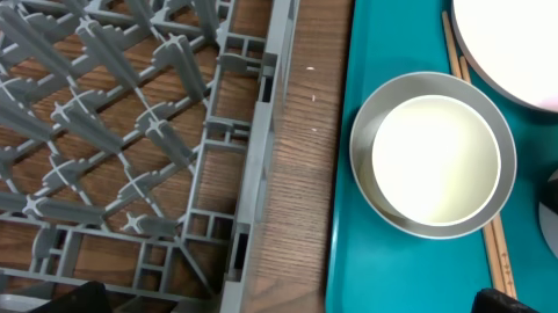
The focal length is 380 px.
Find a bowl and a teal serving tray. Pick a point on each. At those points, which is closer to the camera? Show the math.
Bowl: at (434, 164), depth ~ 22.0 cm
Teal serving tray: at (405, 279), depth ~ 29.3 cm
Compare the depths: 22.0 < 29.3
Answer: bowl
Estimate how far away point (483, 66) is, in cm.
31.1
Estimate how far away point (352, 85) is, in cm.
31.1
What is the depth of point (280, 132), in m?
0.309
